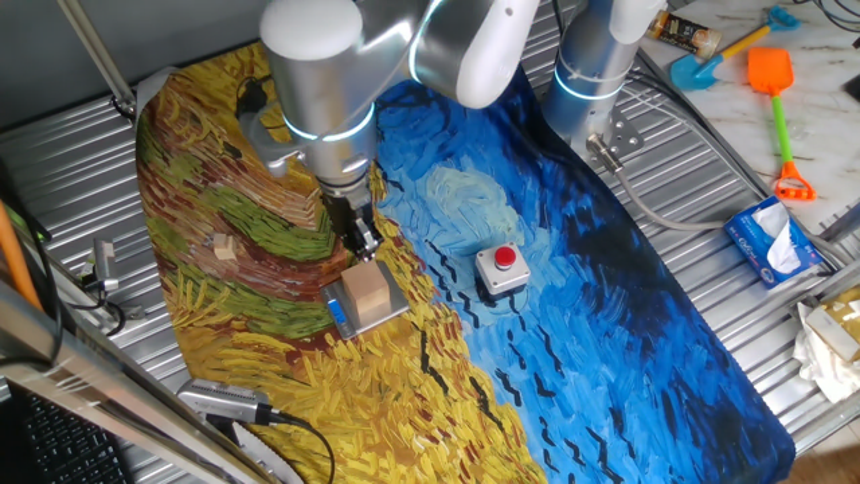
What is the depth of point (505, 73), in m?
0.639
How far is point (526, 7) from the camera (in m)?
0.607
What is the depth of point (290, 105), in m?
0.633
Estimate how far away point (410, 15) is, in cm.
61.2
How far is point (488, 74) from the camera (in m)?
0.612
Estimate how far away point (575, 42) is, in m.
1.009
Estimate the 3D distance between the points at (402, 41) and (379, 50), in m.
0.027
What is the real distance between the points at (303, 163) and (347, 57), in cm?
17.8
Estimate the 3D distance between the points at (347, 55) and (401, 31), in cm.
6.5
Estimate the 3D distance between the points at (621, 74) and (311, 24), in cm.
66.5
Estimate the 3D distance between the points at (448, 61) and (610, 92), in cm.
55.2
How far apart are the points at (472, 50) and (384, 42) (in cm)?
8.6
